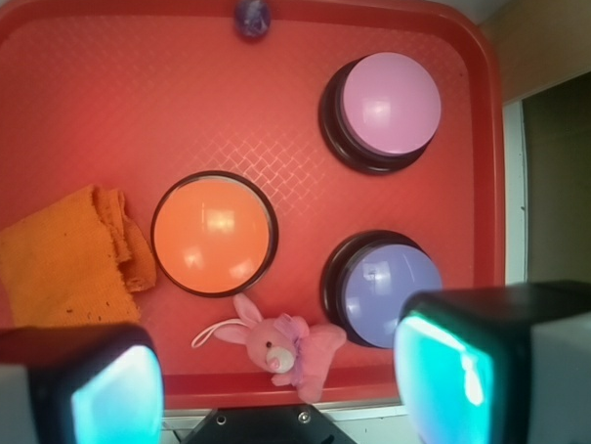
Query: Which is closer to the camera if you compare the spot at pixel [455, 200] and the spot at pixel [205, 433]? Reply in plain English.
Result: The nearer one is the spot at pixel [205, 433].
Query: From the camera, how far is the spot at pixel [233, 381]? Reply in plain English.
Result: About 222 mm.
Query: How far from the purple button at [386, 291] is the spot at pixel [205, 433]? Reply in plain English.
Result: Approximately 155 mm.
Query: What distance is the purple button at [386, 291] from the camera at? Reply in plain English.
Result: Around 214 mm.
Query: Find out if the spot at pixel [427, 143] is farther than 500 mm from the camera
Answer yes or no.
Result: No
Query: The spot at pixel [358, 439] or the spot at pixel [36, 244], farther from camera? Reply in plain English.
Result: The spot at pixel [358, 439] is the more distant one.
